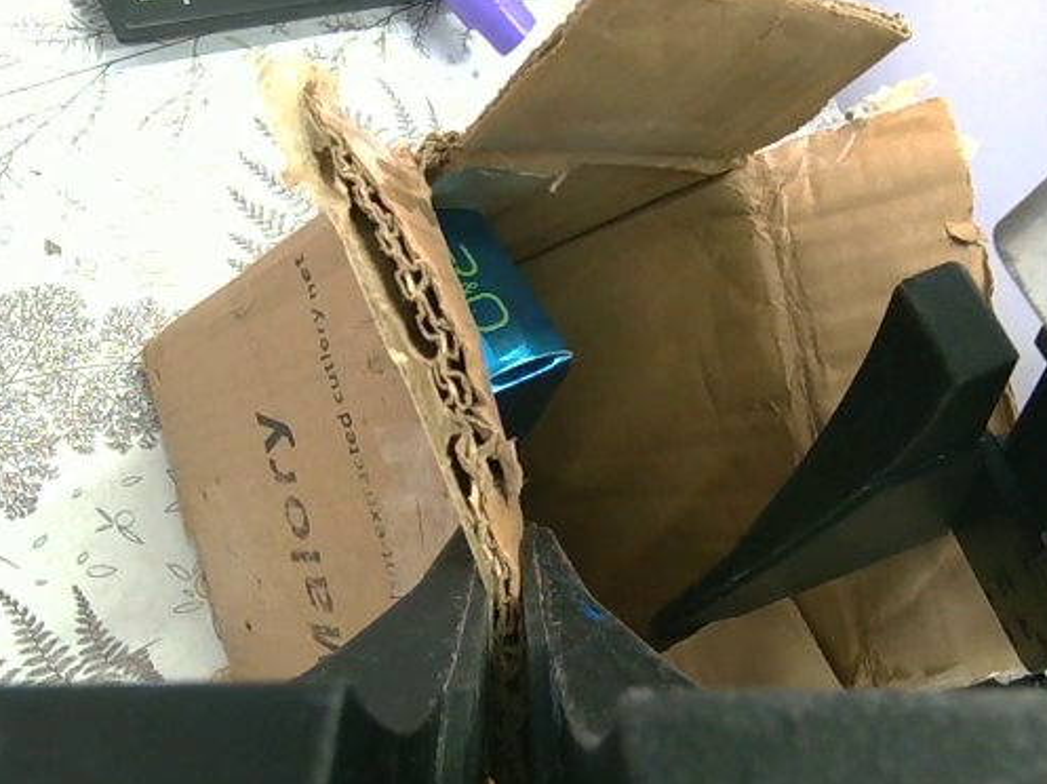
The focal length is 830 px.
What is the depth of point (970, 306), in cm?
13.3
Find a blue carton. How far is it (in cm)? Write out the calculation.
Pixel: (525, 348)
Edges: (482, 215), (543, 408)
Apparent span = sqrt((543 - 482)**2 + (408 - 215)**2) = 202 px
Real span ~ 5.1 cm
Depth = focal length * real span / apparent span = 830 * 5.1 / 202 = 21.0 cm
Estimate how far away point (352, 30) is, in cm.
40.3
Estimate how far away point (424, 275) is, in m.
0.115
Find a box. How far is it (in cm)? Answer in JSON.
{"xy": [713, 277], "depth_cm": 23.4}
